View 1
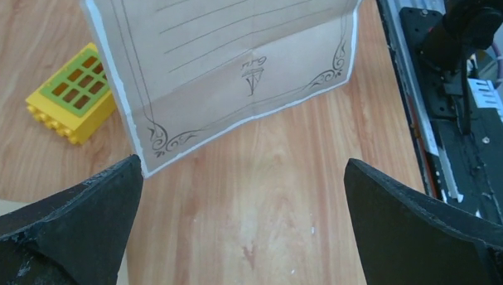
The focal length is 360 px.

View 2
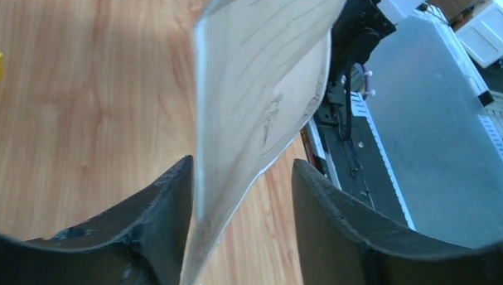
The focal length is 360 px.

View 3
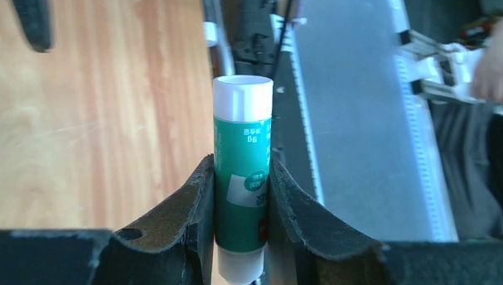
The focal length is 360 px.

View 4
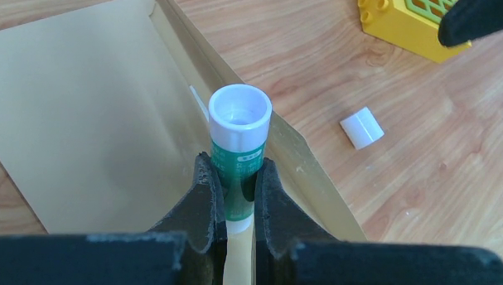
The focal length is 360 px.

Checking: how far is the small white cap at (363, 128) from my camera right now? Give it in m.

0.221 m

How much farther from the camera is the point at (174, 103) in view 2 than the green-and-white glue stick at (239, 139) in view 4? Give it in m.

0.297 m

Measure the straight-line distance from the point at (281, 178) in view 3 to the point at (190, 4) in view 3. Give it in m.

0.294 m

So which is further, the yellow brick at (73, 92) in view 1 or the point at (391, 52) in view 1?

the point at (391, 52) in view 1

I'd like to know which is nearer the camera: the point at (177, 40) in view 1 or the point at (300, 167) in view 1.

the point at (177, 40) in view 1

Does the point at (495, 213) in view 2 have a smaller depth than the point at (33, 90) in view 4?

no

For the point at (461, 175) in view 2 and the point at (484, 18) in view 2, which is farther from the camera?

the point at (484, 18) in view 2

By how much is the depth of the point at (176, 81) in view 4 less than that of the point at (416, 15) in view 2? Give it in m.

0.685 m

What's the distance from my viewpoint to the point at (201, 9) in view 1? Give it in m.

0.182 m

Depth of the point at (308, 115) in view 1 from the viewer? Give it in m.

0.437 m

